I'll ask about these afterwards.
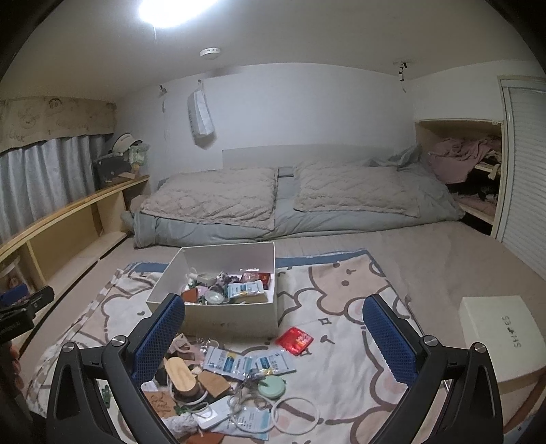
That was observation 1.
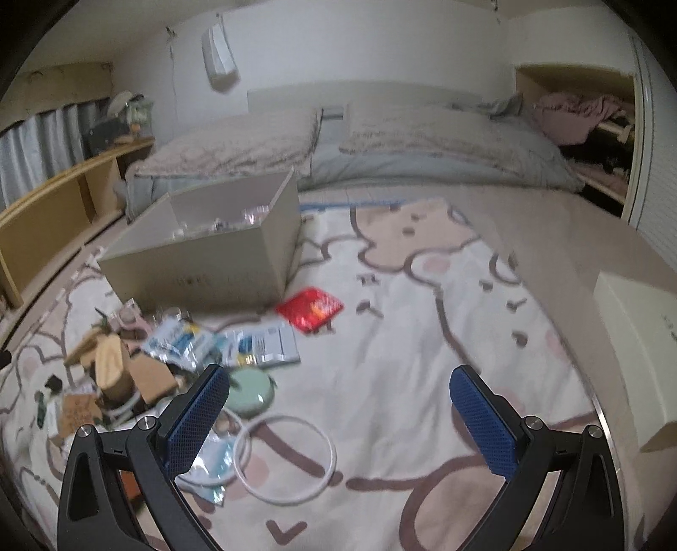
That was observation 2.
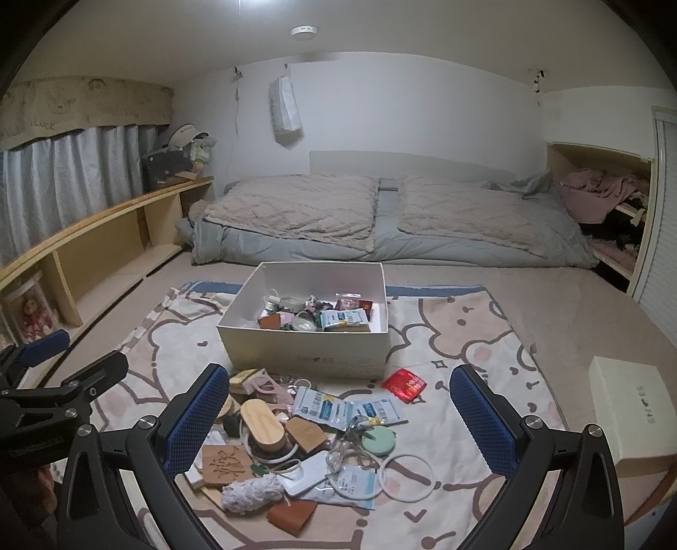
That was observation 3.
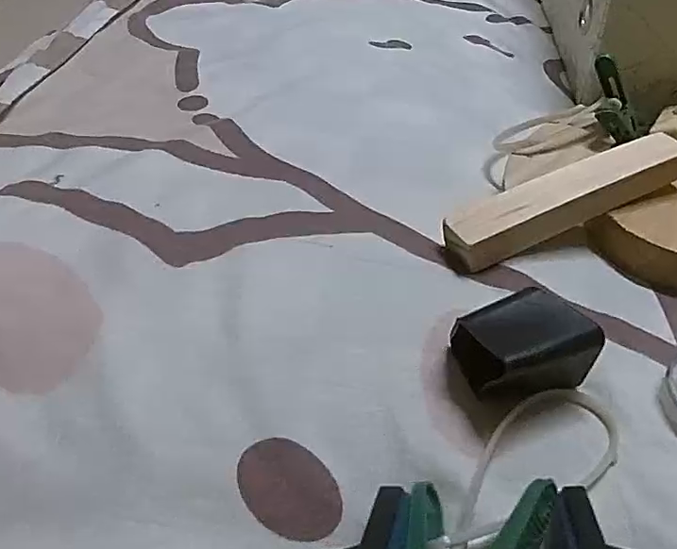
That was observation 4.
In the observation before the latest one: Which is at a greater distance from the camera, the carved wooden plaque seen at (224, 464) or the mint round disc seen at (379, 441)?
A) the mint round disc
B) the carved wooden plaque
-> A)
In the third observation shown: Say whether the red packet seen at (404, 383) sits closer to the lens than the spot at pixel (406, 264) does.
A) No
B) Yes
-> B)
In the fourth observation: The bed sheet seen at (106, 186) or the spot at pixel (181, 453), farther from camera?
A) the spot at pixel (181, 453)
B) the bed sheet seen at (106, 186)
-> B)
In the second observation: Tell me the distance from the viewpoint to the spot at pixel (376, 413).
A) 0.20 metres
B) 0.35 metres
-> A)
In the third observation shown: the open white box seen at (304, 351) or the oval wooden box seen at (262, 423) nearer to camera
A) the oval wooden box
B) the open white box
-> A)
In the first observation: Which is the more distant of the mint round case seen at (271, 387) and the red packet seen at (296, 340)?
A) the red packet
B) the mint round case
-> A)
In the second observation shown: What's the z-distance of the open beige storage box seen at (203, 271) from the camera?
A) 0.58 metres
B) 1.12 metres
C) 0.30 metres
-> C)
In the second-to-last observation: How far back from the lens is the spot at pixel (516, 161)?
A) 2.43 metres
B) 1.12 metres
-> B)
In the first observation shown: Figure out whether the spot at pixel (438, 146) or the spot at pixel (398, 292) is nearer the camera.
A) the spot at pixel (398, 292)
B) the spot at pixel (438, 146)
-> A)
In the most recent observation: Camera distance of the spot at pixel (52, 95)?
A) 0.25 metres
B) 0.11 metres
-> A)
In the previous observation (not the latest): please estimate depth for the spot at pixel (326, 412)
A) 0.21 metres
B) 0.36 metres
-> B)
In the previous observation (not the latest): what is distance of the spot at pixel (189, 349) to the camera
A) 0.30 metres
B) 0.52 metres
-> B)
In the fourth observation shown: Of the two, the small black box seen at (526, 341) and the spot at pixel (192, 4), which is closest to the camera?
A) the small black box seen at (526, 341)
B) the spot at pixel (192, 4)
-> A)
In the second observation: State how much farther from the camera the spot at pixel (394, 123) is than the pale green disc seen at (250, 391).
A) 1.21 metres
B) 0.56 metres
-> B)
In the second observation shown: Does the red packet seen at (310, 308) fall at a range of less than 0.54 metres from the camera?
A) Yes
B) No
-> A)
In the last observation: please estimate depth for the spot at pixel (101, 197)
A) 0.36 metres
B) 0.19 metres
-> B)
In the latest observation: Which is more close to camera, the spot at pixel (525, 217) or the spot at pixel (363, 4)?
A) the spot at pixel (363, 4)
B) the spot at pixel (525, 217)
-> B)
